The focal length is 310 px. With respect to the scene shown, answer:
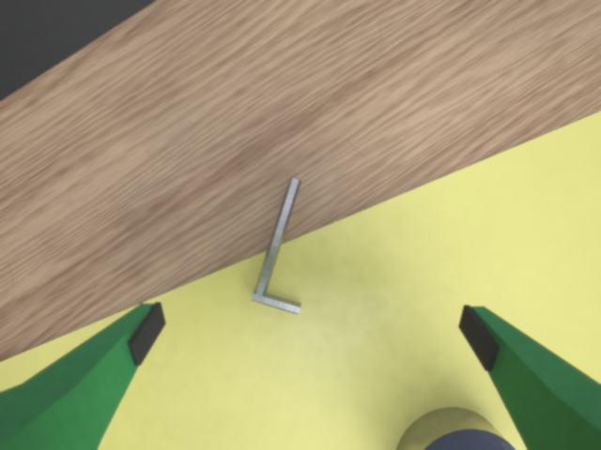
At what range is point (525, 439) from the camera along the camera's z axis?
65 mm

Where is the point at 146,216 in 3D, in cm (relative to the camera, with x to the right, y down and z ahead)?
(-6.8, -0.4, 13.8)

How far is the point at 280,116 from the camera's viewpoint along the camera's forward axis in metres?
0.139

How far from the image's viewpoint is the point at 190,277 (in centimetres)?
14.0

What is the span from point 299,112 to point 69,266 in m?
0.122

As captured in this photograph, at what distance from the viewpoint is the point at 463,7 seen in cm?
14.0

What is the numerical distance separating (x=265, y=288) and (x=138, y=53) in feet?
0.377

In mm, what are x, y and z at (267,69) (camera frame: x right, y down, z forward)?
(-15, -68, 137)

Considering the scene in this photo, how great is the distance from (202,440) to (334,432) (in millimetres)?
61

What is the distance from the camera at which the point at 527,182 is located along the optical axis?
144 mm

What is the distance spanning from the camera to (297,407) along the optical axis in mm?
144

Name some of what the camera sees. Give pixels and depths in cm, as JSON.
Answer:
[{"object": "hex key", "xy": [274, 251], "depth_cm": 13.6}]

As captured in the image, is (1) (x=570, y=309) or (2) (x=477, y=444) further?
(1) (x=570, y=309)

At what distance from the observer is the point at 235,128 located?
13.8 centimetres

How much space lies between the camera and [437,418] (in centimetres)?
14.2

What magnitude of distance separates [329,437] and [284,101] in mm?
155
